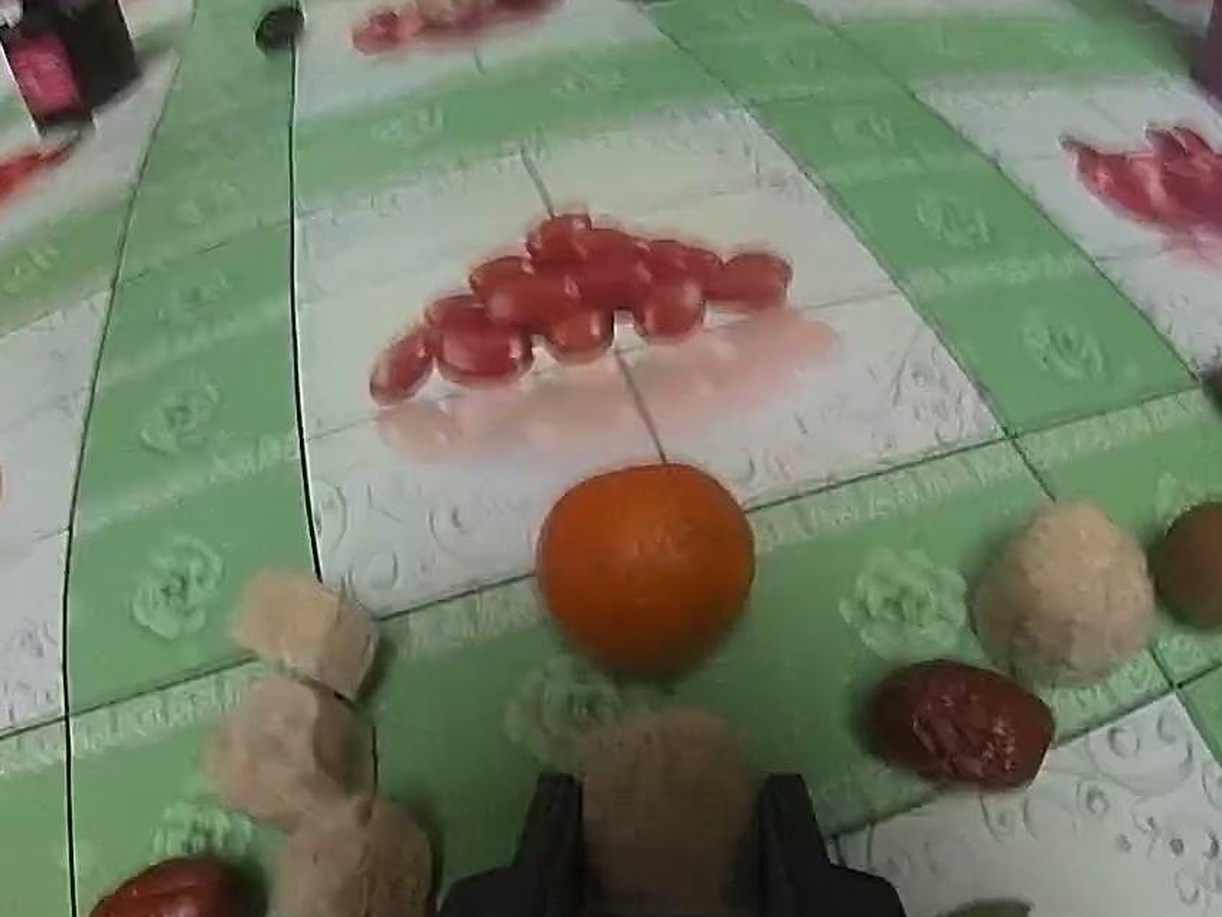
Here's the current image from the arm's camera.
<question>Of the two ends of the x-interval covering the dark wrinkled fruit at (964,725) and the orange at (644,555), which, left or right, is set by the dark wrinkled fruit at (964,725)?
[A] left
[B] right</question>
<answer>B</answer>
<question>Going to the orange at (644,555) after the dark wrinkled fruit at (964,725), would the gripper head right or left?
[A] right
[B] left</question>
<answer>B</answer>
